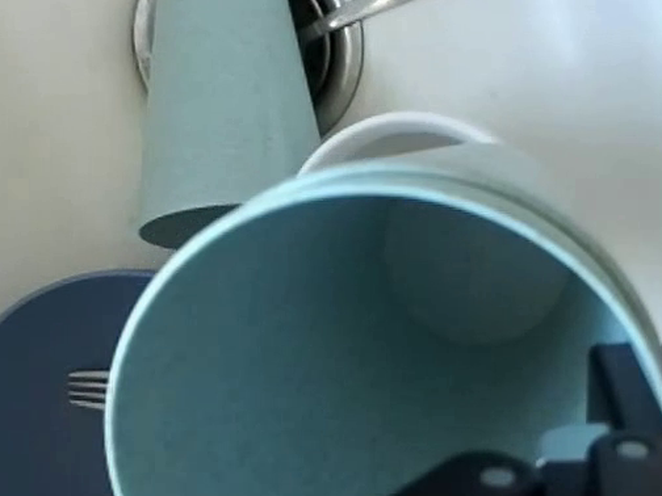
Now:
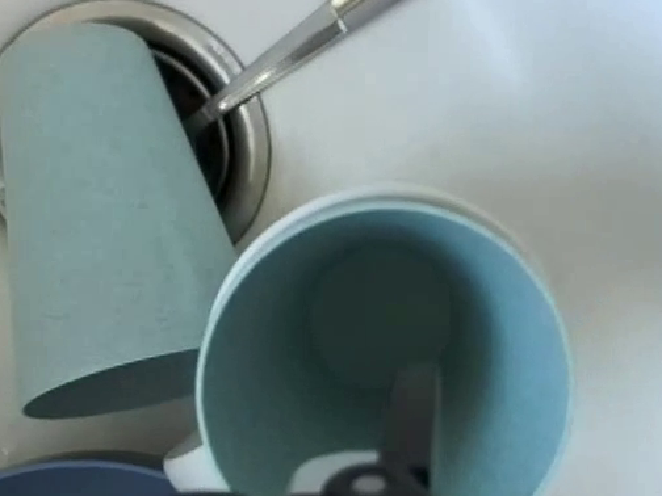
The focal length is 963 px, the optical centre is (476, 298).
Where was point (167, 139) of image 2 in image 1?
[283, 42]
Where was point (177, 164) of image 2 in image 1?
[288, 63]
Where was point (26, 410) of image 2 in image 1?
[141, 229]
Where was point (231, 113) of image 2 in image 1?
[337, 31]
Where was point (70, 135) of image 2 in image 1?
[209, 25]
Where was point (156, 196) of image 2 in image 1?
[265, 85]
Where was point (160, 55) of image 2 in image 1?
out of view
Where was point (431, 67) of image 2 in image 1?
[503, 25]
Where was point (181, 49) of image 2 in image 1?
out of view
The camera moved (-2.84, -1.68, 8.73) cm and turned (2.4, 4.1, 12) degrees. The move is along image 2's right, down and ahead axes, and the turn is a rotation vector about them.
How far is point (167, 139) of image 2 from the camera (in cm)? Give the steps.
Same point in image 1: (283, 42)
Lens distortion: small
With the camera's turn undone = (283, 42) rotated by (-2.4, -4.1, -12) degrees = (167, 133)
Parallax in y = 133 - 139 = -6 px, too small to triangulate
Depth: about 35.5 cm
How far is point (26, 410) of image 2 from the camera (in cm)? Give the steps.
Same point in image 1: (141, 229)
Lens distortion: small
With the camera's turn undone = (141, 229) rotated by (-2.4, -4.1, -12) degrees = (59, 348)
Parallax in y = 348 - 410 = -62 px
Pixels from centre = 348 - 298 = 50 px
Depth = (focal length * move down - pixels from centre * move ahead) / parallax = (963 * (-1.68) - 50 * 8.73) / (-62) = (-1617.84 - 436.5) / (-62) = -2054.34 / (-62) = 33.1 cm
